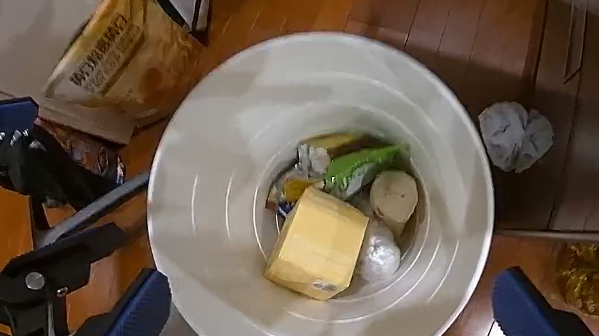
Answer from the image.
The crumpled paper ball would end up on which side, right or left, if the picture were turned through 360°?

right

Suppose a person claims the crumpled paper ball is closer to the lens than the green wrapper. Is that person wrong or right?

wrong

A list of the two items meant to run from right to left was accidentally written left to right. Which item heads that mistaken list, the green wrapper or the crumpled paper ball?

the green wrapper

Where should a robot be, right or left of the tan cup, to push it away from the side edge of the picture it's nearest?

right

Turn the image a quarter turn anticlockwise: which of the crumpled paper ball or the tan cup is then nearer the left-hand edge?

the crumpled paper ball

